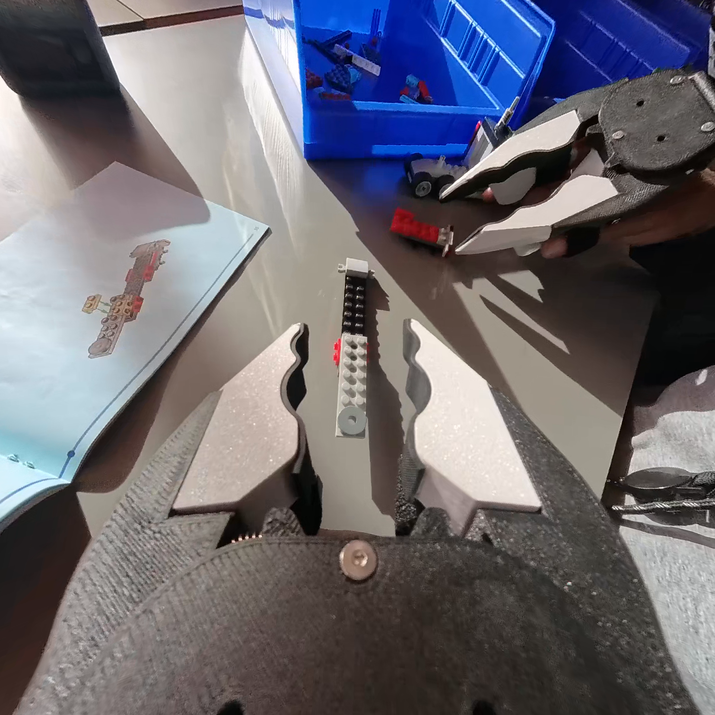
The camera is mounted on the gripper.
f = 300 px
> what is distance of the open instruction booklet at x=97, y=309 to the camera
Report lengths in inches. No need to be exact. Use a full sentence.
From the lens, the open instruction booklet at x=97, y=309 is about 7 inches away.
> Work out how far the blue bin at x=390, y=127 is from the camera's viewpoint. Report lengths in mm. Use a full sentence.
The distance from the camera to the blue bin at x=390, y=127 is 258 millimetres.
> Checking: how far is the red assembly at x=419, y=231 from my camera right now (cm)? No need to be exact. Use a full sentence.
The distance between the lens and the red assembly at x=419, y=231 is 25 centimetres.
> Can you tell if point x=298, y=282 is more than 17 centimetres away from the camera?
yes
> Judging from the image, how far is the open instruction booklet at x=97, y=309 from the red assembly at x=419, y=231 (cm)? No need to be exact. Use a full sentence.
Going straight from the open instruction booklet at x=97, y=309 to the red assembly at x=419, y=231 covers 23 centimetres.
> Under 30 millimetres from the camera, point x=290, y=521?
no
